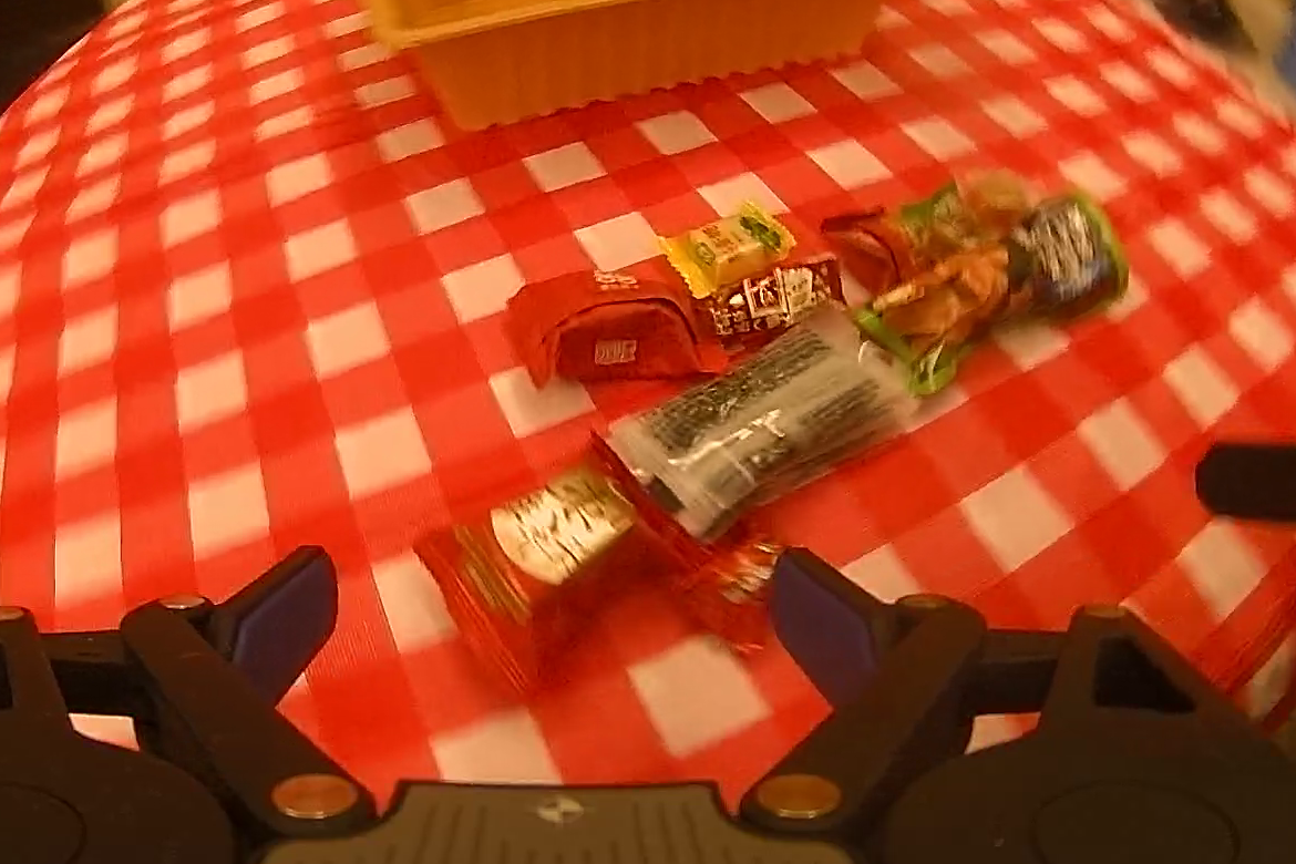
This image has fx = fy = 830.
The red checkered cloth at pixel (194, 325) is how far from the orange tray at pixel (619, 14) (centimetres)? 21.6 cm
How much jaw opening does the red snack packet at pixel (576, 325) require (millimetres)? 34 mm
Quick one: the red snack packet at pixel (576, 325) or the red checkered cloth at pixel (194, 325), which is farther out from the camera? the red checkered cloth
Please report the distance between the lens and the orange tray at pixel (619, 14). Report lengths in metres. 0.326 m
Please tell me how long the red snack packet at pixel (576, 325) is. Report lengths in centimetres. 6.2 cm
